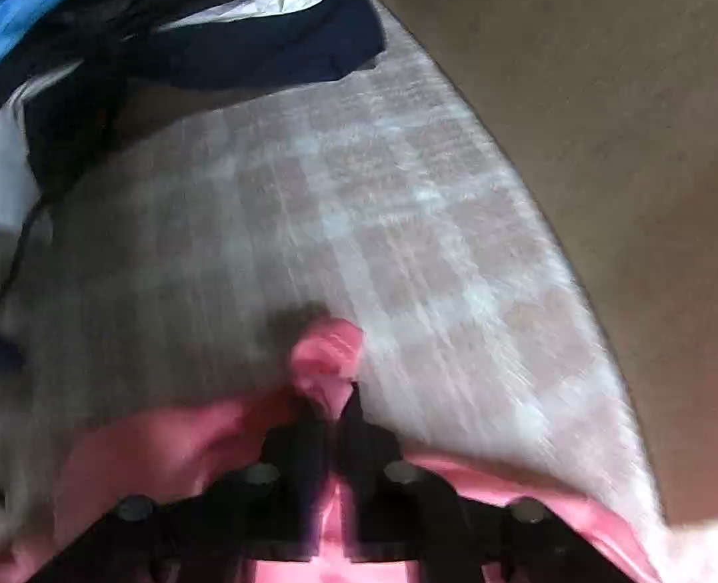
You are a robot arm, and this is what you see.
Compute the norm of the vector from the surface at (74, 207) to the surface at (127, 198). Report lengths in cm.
3.1 cm
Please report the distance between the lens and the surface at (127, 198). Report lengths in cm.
15.3 cm
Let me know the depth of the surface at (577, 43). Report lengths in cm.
10.9 cm
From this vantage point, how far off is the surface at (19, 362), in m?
0.121 m
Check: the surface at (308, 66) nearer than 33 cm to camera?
Yes
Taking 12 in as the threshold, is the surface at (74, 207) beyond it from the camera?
No
